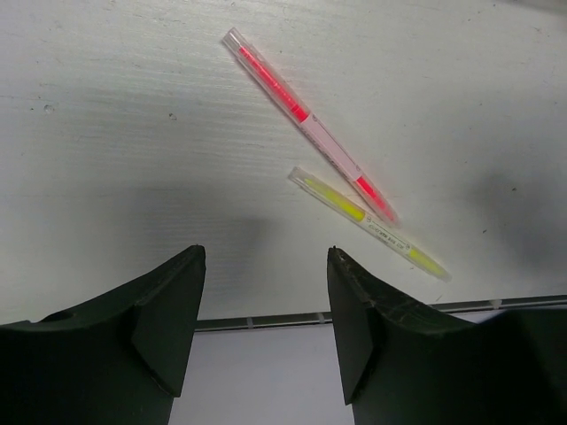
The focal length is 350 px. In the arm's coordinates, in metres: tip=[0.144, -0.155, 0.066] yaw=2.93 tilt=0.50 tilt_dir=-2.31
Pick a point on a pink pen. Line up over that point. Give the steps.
Pink pen: at (254, 64)
Where the gripper would land: (241, 202)
Offset right in the picture ≈ 0.008 m
Offset up in the picture ≈ 0.073 m
Picture right, in the arm's axes = (cos(yaw), sin(yaw)) = (cos(2.93), sin(2.93)) = (-0.978, 0.210)
Picture up, in the arm's axes = (-sin(yaw), cos(yaw)) = (-0.210, -0.978)
Move = offset right * picture right + offset up * picture up = 0.008 * (-0.978, 0.210) + 0.073 * (-0.210, -0.978) = (-0.023, -0.070) m
Goal = tip + move = (0.144, -0.155) + (-0.023, -0.070) = (0.121, -0.225) m
Length of the move = sqrt((-0.023)^2 + (-0.070)^2) = 0.074 m
Lined up already (within 0.02 m)? 0.074 >= 0.02, so no
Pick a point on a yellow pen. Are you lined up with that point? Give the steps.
Yellow pen: at (307, 181)
Where the gripper would land: (241, 202)
Offset right in the picture ≈ 0.038 m
Offset up in the picture ≈ 0.010 m
Picture right, in the arm's axes = (cos(yaw), sin(yaw)) = (cos(2.93), sin(2.93)) = (-0.978, 0.210)
Picture up, in the arm's axes = (-sin(yaw), cos(yaw)) = (-0.210, -0.978)
Move = offset right * picture right + offset up * picture up = 0.038 * (-0.978, 0.210) + 0.010 * (-0.210, -0.978) = (-0.039, -0.002) m
Goal = tip + move = (0.144, -0.155) + (-0.039, -0.002) = (0.105, -0.157) m
Length of the move = sqrt((-0.039)^2 + (-0.002)^2) = 0.039 m
Lined up (within 0.02 m)? 0.039 >= 0.02, so no
